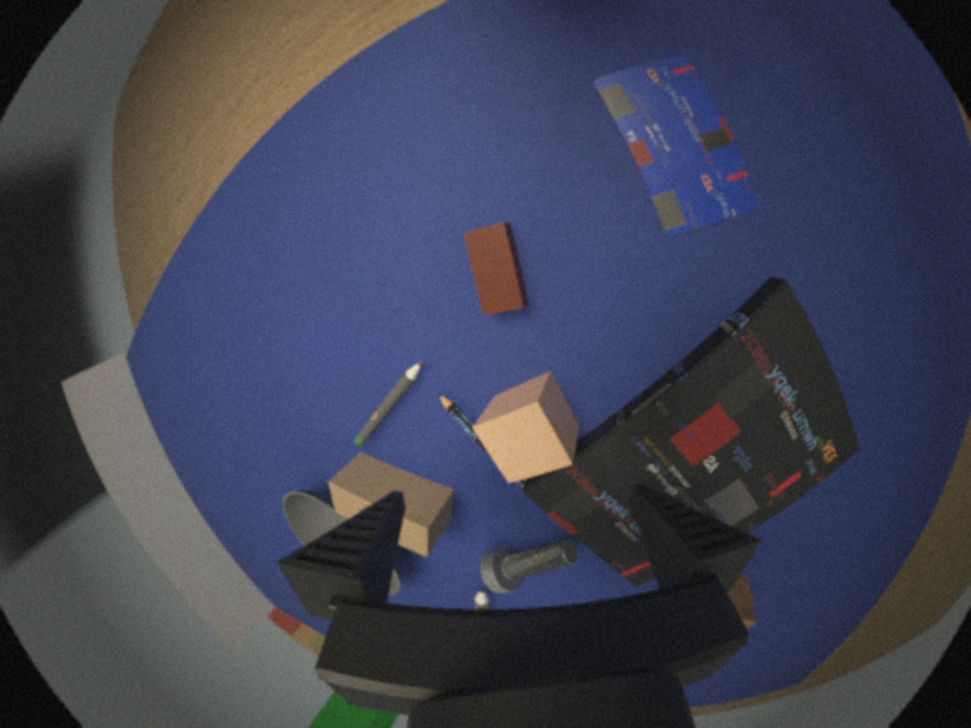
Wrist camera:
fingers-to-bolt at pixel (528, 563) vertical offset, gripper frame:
Down 92 millimetres
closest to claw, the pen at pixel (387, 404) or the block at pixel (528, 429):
The block
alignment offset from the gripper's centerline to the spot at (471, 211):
Left 24 millimetres; up 128 millimetres
